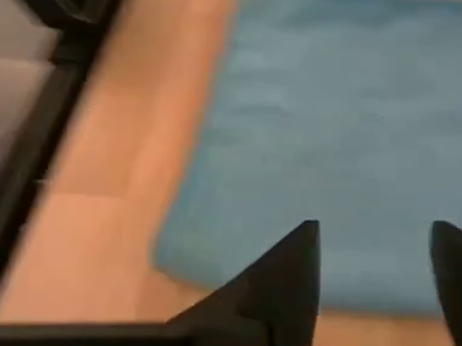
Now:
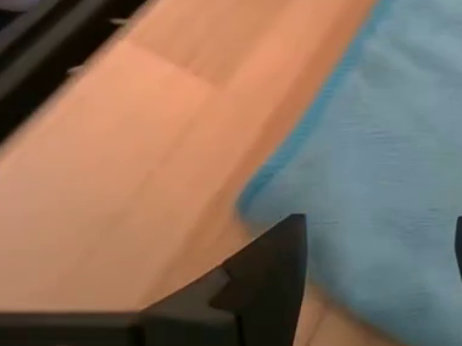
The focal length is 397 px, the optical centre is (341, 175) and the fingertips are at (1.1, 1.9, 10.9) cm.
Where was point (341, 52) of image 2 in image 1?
[196, 133]
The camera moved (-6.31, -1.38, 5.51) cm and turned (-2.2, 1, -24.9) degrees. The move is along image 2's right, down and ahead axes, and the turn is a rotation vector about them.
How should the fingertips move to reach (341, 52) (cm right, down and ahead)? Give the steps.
Same point in image 1: (196, 133)
Lens distortion: small
Without the rotation = (196, 133) rotated by (2.2, -1, 24.9) degrees = (222, 58)
Parallax in x = 222 − 341 = -119 px
Pixels from centre = 222 − 341 = -119 px
Depth = (focal length × move right − pixels from centre × move ahead) / parallax = (397 × (-6.31) − (-119) × 5.51) / (-119) = (-2505.07 − (-655.69)) / (-119) = -1849.38 / (-119) = 15.5 cm
Right of the camera = (x − centre x) × depth / focal length = (341 − 341) × 15.5 / 397 = 0.0 cm
Down from the camera = (y − centre y) × depth / focal length = (52 − 175) × 15.5 / 397 = -4.8 cm
From the fingertips = (right, down, depth) − fingertips = (0.0, -4.8, 15.5) − (1.1, 1.9, 10.9) = (-1.1, -6.7, 4.6) cm
Between the fingers? no
